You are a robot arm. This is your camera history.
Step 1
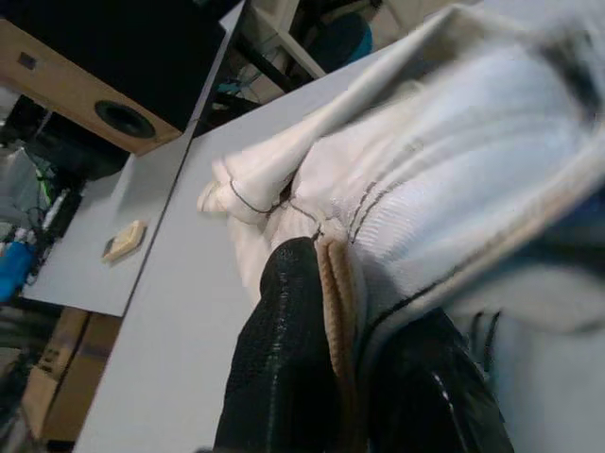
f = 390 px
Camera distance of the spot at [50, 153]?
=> It's roughly 95.1 cm from the lens.
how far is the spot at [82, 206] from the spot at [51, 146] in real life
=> That's roughly 19.0 cm.
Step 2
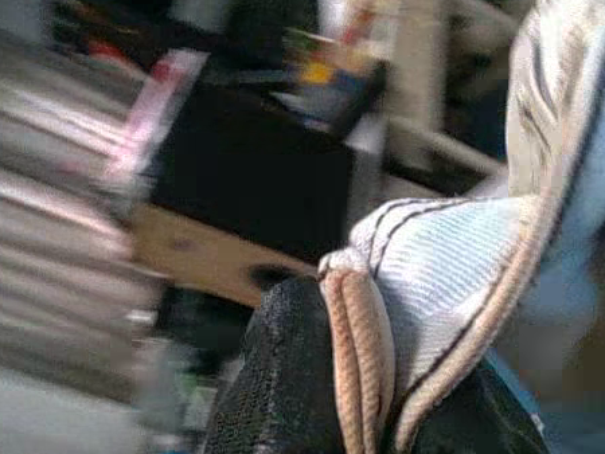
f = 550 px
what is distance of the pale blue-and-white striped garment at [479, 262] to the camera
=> Somewhere near 6.7 cm.
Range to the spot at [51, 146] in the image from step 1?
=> I'd say 89.9 cm.
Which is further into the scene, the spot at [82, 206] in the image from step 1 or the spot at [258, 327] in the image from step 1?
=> the spot at [82, 206] in the image from step 1
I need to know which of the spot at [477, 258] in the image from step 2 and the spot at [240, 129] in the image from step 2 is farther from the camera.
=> The spot at [240, 129] in the image from step 2 is more distant.
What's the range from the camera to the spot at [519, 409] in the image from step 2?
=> 6.0 cm or so.
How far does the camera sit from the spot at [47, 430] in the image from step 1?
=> 101.6 cm from the camera.
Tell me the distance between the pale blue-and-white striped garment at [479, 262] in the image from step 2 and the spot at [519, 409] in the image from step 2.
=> Straight line: 1.8 cm.
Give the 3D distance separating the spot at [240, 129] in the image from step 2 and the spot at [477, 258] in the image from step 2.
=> Estimated: 88.7 cm.
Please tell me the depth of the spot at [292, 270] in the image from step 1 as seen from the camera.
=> Depth: 6.6 cm.
